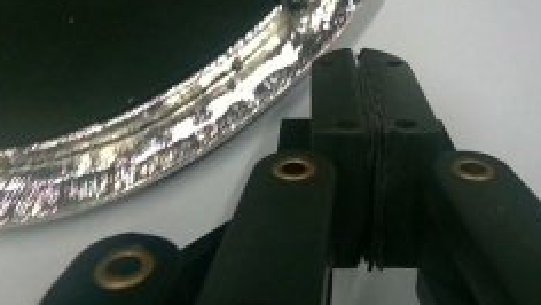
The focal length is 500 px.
lens-to-point (248, 49) distance: 10.3 centimeters
true distance point (503, 163) to point (120, 97): 7.1 centimeters
closer one (point (406, 200), point (42, 97)): point (406, 200)
measured depth of point (503, 163): 7.0 centimeters
range point (328, 97) to point (42, 97): 5.7 centimeters
3D dist point (406, 200) to point (358, 241): 1.0 centimeters
